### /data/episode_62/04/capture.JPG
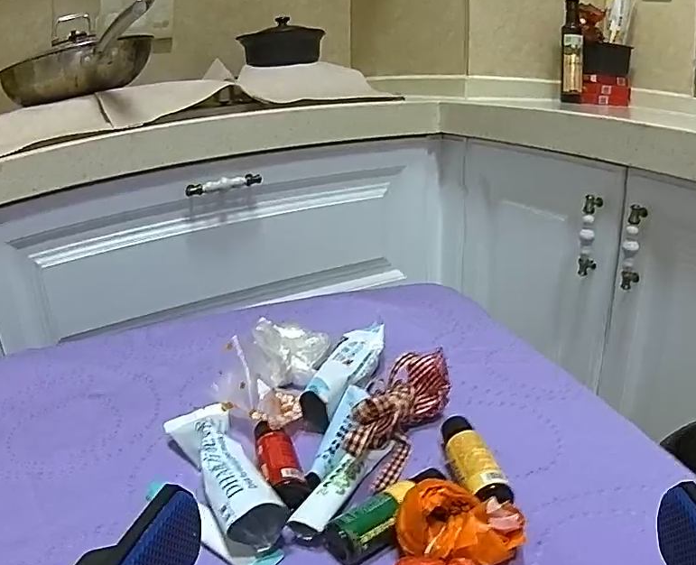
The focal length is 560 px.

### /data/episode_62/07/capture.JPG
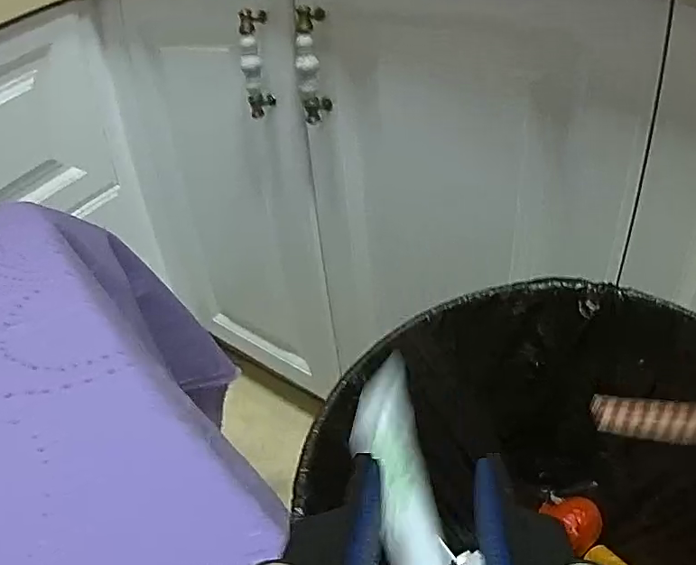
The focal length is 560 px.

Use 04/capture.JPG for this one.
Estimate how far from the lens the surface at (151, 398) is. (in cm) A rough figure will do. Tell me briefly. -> 40 cm, roughly.
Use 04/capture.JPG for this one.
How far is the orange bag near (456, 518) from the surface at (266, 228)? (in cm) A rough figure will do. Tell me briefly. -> Around 71 cm, point to point.
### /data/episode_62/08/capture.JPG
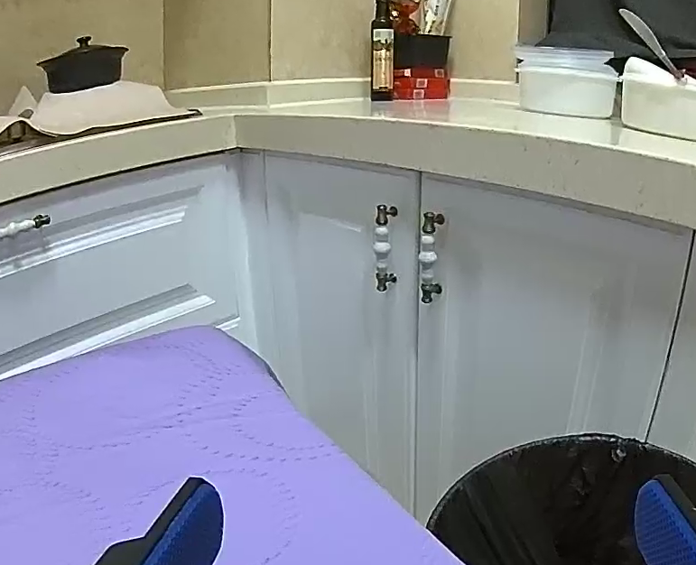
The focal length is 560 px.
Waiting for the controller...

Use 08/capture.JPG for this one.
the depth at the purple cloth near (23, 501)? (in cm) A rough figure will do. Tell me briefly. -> 30 cm from the camera.
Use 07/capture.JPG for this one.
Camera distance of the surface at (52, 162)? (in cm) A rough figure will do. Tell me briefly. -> Estimated at 74 cm.
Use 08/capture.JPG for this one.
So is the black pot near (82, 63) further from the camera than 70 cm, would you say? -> Yes
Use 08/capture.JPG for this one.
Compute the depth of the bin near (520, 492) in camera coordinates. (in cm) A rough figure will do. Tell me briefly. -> Around 44 cm.
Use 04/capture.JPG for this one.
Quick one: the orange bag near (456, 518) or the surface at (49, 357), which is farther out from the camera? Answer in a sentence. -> The surface at (49, 357) lies farther out.
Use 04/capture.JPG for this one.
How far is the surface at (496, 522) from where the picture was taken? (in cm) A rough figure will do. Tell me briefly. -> Looks like 23 cm.
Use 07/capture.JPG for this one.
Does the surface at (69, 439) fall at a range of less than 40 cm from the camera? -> Yes
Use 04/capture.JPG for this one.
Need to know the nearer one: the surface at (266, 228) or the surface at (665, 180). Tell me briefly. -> Going with the surface at (665, 180).
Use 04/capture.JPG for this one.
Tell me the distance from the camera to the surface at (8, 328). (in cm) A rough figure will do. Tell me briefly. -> Looks like 72 cm.
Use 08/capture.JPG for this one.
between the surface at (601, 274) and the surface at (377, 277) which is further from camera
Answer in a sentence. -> It would be the surface at (377, 277).
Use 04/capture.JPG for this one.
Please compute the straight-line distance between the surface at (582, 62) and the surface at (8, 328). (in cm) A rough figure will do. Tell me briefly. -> About 118 cm apart.
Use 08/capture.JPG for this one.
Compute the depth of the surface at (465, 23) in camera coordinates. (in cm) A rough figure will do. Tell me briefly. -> 117 cm from the camera.
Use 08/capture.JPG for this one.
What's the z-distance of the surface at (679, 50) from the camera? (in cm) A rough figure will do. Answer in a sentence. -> It's roughly 84 cm from the lens.
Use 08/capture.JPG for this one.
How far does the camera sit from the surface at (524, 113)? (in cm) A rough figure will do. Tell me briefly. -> Estimated at 82 cm.
